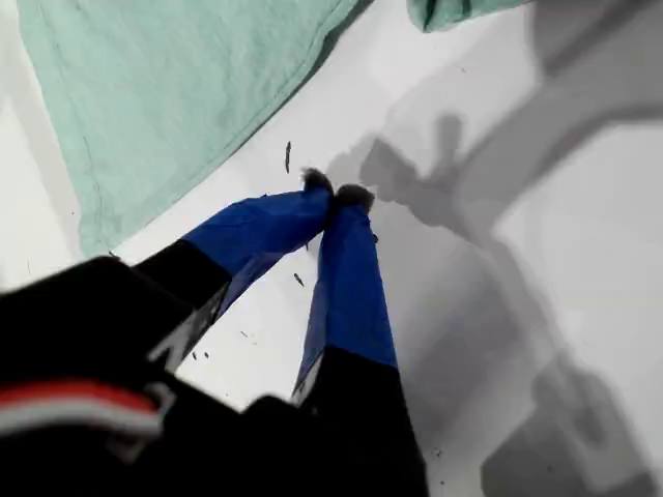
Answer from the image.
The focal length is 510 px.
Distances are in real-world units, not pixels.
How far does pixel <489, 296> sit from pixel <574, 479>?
6.4 centimetres
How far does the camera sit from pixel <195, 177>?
24.9 centimetres
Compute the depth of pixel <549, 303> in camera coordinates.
16.2 centimetres
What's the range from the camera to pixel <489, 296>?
17.3 centimetres
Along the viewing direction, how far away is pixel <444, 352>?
18.6 centimetres
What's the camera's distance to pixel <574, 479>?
16.6 centimetres
